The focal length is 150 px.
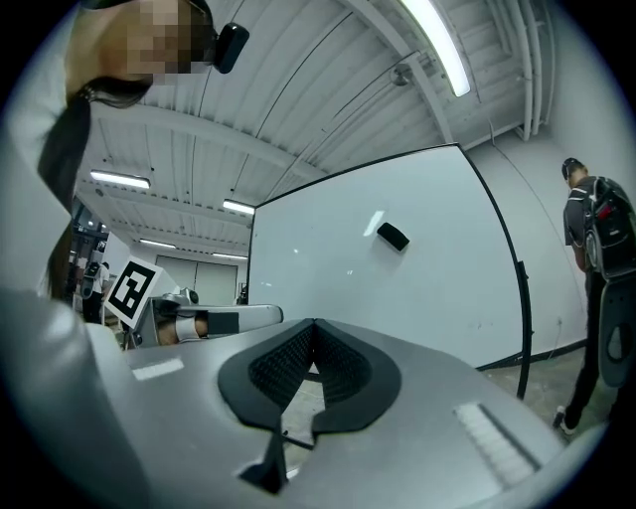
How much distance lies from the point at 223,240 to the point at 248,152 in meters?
3.434

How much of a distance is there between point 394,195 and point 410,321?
0.444m

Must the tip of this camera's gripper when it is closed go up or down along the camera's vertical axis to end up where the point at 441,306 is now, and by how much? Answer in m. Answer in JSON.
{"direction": "down", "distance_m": 0.115}

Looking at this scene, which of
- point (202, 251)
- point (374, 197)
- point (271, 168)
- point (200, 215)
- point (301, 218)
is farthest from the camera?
point (202, 251)

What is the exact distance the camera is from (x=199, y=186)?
197.6cm

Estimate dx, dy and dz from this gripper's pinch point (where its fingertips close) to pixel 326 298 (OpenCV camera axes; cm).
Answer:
(3.7, 12.1, 42.7)

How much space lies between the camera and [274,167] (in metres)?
1.875

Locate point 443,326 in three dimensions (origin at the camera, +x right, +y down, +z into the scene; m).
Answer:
(0.378, 0.227, 0.346)

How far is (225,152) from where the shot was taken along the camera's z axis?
151.8 cm

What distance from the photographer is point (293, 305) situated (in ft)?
1.920

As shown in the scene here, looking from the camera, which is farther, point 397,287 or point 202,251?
point 202,251

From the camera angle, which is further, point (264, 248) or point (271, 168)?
point (271, 168)

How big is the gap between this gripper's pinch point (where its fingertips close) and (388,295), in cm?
42.1

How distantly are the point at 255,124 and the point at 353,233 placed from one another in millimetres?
1664

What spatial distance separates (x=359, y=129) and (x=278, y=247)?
164.4 cm

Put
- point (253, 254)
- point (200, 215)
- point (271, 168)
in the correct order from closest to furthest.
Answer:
point (253, 254) → point (271, 168) → point (200, 215)

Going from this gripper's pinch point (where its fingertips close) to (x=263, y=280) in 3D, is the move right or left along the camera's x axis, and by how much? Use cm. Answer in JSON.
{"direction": "left", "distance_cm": 25.3}

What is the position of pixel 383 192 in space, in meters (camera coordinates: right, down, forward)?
(0.251, -0.228, 0.533)

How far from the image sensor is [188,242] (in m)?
3.656

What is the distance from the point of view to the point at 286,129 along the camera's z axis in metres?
1.360

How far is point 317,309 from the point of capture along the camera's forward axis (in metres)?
0.538

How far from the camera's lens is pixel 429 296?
0.388m

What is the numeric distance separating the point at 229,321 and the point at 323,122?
1.865 m

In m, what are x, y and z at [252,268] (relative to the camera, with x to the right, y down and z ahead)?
(-0.337, 0.091, 0.732)

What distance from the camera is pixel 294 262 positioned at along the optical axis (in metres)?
0.631

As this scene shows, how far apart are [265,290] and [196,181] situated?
2.449 m

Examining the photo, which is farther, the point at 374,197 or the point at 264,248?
the point at 264,248
